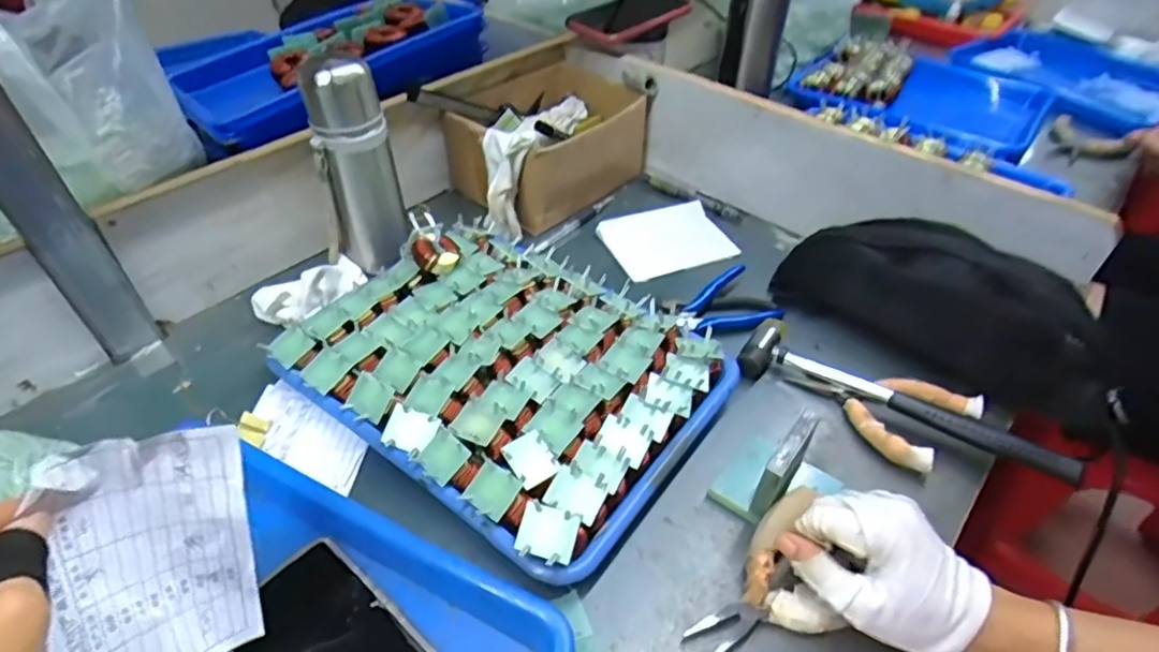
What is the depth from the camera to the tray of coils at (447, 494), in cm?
50.5
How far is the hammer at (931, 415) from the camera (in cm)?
50.0
